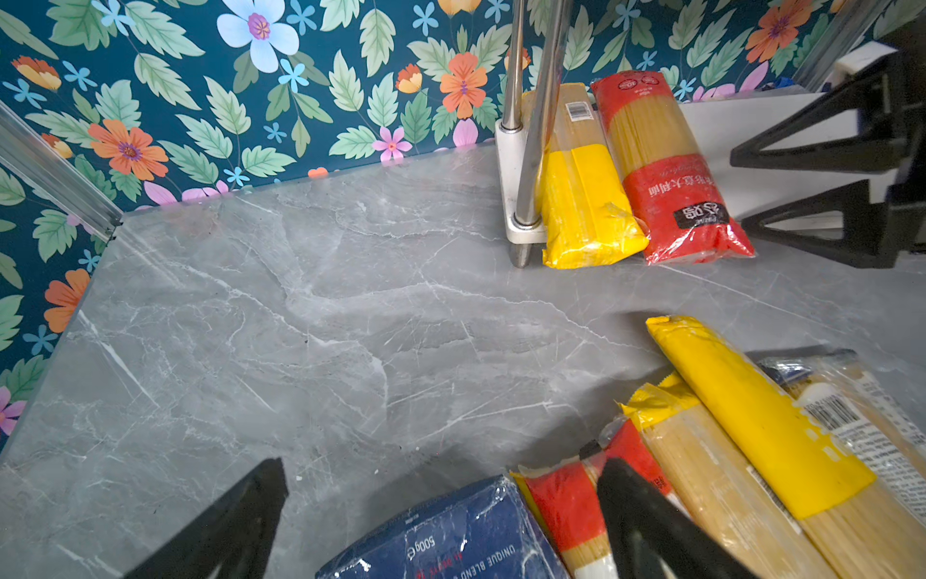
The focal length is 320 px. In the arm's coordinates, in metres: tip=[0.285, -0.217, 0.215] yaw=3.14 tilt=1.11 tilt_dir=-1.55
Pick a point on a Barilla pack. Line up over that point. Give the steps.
Barilla pack: at (450, 542)
Going straight down, the gripper lands at: (461, 513)
Gap right in the image ≈ -0.007 m
Gap up in the image ≈ -0.014 m
Image right, in the arm's axes = (cos(yaw), sin(yaw)) = (cos(3.14), sin(3.14)) = (-1.000, 0.002)
Image up, in the arm's axes = (-sin(yaw), cos(yaw)) = (-0.002, -1.000)
Move = gap right × image right + gap up × image up = -0.007 × (-1.000, 0.002) + (-0.014) × (-0.002, -1.000) = (0.007, 0.014) m
New position = tip + move = (0.285, -0.217) + (0.007, 0.014) = (0.292, -0.203) m
Length of the move = √(0.007² + 0.014²) = 0.016 m
Lined up before moving (within 0.02 m)? 0.016 < 0.02, so yes
